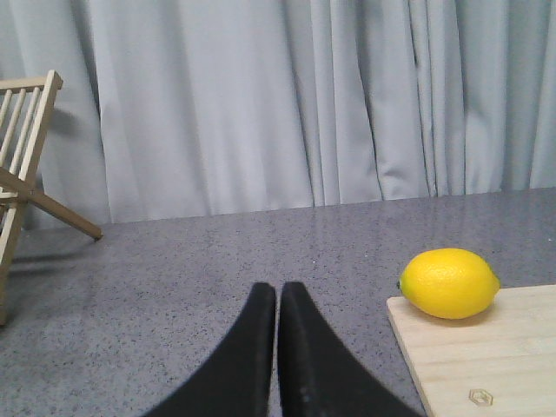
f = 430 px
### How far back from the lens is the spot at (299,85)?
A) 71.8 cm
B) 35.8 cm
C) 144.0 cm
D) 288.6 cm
A

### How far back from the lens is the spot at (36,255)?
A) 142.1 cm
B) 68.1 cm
B

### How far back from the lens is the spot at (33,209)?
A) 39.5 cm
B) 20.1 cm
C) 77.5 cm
C

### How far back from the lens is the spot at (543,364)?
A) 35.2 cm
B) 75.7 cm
A

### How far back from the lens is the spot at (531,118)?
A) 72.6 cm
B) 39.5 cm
A

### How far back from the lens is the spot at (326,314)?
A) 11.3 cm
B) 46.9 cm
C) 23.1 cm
B

